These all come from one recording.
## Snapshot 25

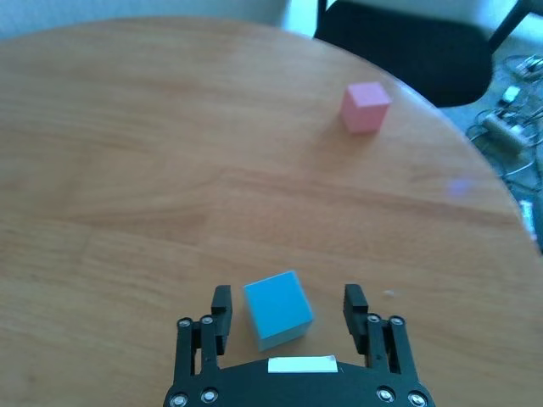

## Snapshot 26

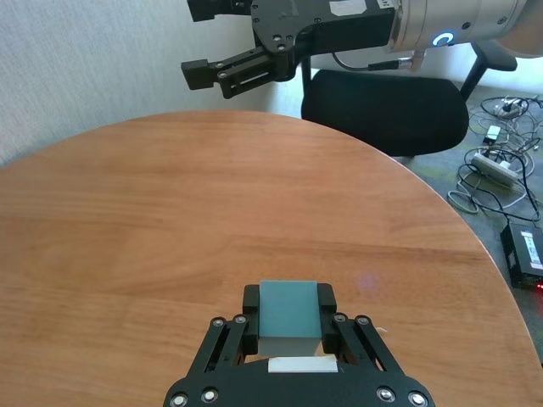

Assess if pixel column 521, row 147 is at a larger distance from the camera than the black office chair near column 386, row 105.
yes
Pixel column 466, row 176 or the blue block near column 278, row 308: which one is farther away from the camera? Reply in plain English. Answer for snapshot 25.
Of pixel column 466, row 176 and the blue block near column 278, row 308, the one farther from the camera is pixel column 466, row 176.
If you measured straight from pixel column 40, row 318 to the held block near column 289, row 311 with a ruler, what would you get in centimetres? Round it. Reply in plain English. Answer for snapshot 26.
Pixel column 40, row 318 and the held block near column 289, row 311 sit about 23 cm from each other.
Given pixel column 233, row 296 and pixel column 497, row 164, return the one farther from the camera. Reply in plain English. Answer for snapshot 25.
Given pixel column 233, row 296 and pixel column 497, row 164, the farther one from the lens is pixel column 497, row 164.
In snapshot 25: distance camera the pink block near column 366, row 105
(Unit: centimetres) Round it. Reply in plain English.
The estimated depth of the pink block near column 366, row 105 from the camera is 27 cm.
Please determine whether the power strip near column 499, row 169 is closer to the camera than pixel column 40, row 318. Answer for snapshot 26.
no
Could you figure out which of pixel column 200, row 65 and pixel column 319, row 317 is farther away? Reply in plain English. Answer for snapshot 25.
Of pixel column 200, row 65 and pixel column 319, row 317, the one sitting further away is pixel column 200, row 65.
